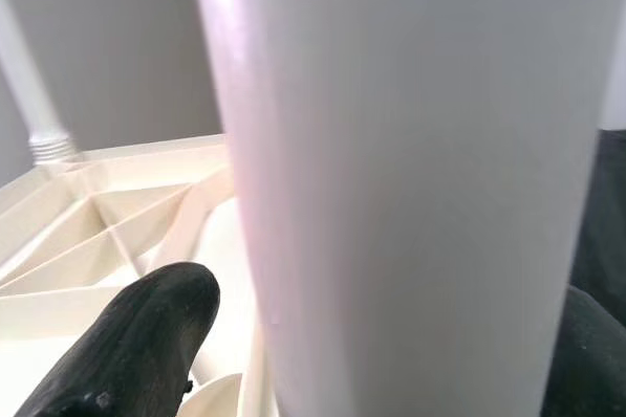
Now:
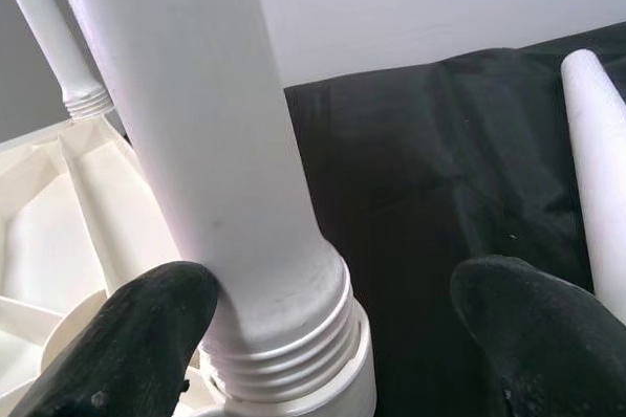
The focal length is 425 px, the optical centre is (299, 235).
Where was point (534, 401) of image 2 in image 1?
on the gripper
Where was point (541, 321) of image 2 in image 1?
on the gripper
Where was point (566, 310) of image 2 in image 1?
on the gripper
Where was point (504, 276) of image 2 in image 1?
on the gripper
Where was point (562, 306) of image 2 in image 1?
on the gripper
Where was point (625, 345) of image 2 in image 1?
on the gripper
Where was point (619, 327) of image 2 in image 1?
on the gripper
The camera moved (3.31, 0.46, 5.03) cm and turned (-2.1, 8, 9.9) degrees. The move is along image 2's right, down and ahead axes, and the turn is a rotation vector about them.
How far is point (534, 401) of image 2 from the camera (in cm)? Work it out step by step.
Match in image 1: it moves with the camera, so can't triangulate
Estimated depth: about 7.1 cm
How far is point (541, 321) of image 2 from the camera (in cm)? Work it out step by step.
Match in image 1: it moves with the camera, so can't triangulate
Estimated depth: about 7.1 cm
